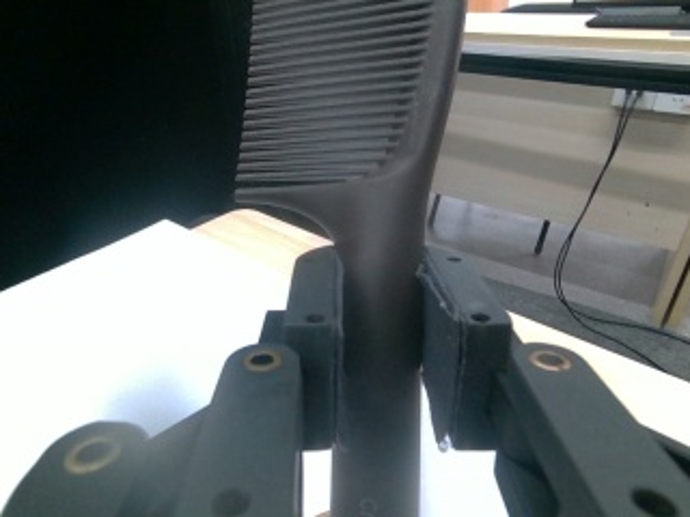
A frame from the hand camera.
(1) camera to the black plastic comb at pixel (354, 130) distance pls
Solution: The black plastic comb at pixel (354, 130) sits 3.8 inches from the camera.
(2) What's the distance to the surface at (352, 315) from the camera position?
Solution: The camera sees the surface at (352, 315) at a depth of 3.8 inches.
(3) Report the depth difference of the surface at (628, 324) with respect to the surface at (156, 350).
Solution: The extra depth of the surface at (628, 324) over the surface at (156, 350) is 41.0 inches.
(4) Length of the straight line joining the surface at (647, 188) and the black plastic comb at pixel (354, 130)?
Solution: As the crow flies, the surface at (647, 188) to the black plastic comb at pixel (354, 130) is 52.8 inches.
(5) Of the two, the surface at (587, 395) and the surface at (647, 188), which is closest to the camera?
Solution: Of the surface at (587, 395) and the surface at (647, 188), nearest the camera position is the surface at (587, 395).
